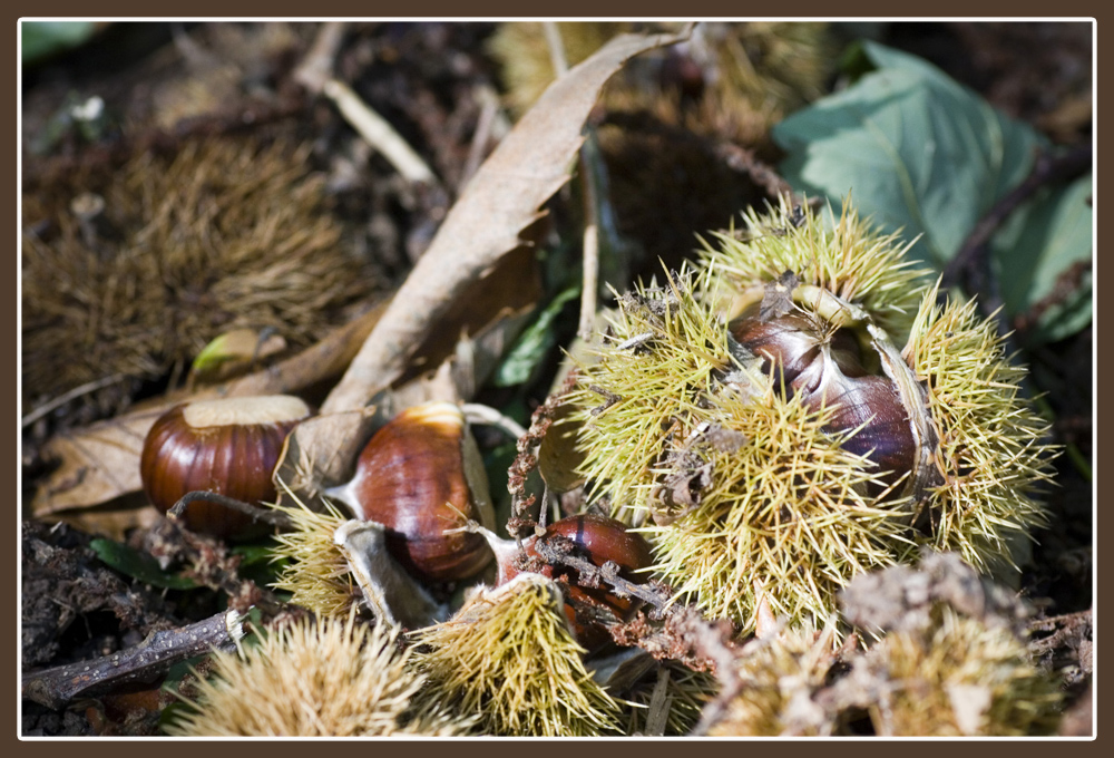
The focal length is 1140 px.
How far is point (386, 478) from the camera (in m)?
0.190
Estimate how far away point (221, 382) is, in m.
0.220
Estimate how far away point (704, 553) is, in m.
0.166
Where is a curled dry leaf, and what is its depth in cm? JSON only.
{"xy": [466, 252], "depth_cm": 21.1}
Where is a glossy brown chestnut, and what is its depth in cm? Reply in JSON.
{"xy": [833, 385], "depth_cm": 17.1}
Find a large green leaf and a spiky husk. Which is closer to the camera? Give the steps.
Large green leaf: pixel (936, 174), depth ≈ 24.6 cm
Spiky husk: pixel (749, 485), depth ≈ 16.0 cm
Comparison: 16.0 < 24.6
Answer: spiky husk
